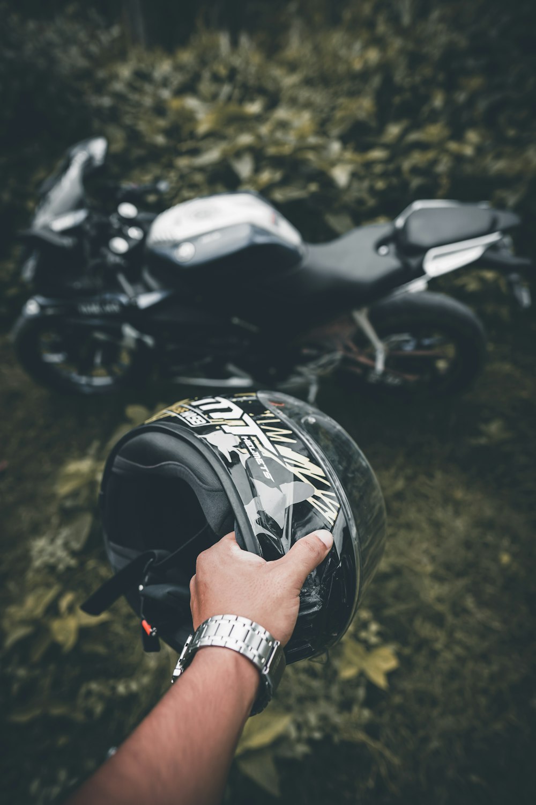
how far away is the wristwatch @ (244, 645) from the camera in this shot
303 millimetres
